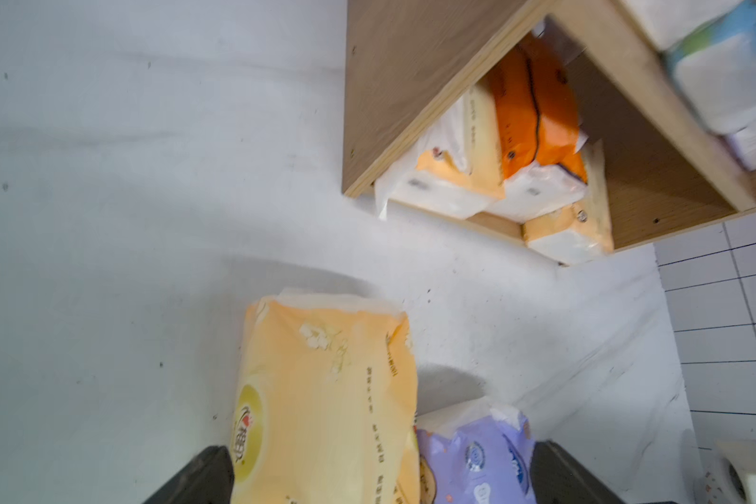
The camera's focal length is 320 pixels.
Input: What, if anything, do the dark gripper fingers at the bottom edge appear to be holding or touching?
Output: The fingers are on either side of the yellow and purple packs, but it's hard to tell whether they are touching them.
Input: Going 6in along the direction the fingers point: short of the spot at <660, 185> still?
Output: Yes
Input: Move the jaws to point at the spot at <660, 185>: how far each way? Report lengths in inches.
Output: 11.8in right, 0.7in up
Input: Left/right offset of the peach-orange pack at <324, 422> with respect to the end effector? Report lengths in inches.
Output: 0.8in left
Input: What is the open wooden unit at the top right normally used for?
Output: Storing things
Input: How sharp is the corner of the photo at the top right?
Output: Somewhat blurry
